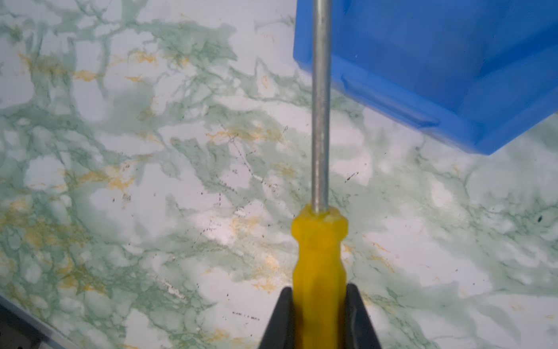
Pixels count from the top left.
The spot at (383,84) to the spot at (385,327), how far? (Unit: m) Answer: Somewhere around 0.205 m.
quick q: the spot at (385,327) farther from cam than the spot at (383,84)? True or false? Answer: true
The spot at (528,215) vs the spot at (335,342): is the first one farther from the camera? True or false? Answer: true
